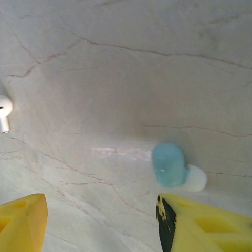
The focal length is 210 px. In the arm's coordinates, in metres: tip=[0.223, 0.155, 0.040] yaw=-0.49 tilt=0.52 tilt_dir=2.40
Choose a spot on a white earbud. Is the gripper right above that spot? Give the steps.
White earbud: at (1, 107)
Spot straight below the gripper: (128, 171)
Error right in the image ≈ -0.091 m
Error up in the image ≈ 0.030 m
Image right, in the arm's axes = (cos(yaw), sin(yaw)) = (cos(-0.49), sin(-0.49)) = (0.882, -0.471)
Image up, in the arm's axes = (-sin(yaw), cos(yaw)) = (0.471, 0.882)
Move = error right · image right + error up · image up = -0.091 · (0.882, -0.471) + 0.030 · (0.471, 0.882) = (-0.066, 0.069) m
Goal = tip + move = (0.223, 0.155) + (-0.066, 0.069) = (0.157, 0.224) m
Distance to move = √((-0.066)² + 0.069²) = 0.095 m
Lined up (within 0.02 m)? 0.095 ≥ 0.02, so no
